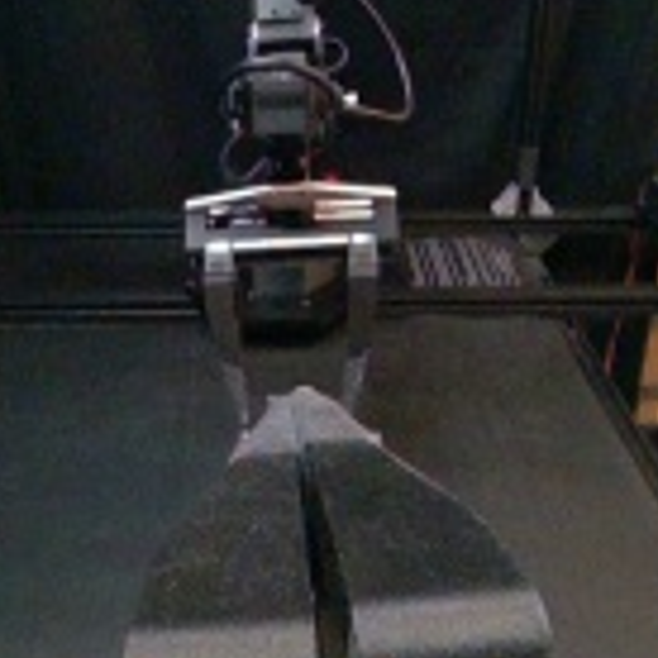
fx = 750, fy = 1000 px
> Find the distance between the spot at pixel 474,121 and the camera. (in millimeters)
about 1101 mm
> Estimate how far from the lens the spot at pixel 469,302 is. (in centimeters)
about 93.1 cm
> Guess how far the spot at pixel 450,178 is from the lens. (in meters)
about 1.129 m
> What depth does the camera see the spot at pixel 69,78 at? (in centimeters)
about 103.0 cm
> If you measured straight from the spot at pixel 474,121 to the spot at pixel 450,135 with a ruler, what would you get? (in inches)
about 1.5 in
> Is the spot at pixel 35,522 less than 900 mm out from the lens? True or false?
true
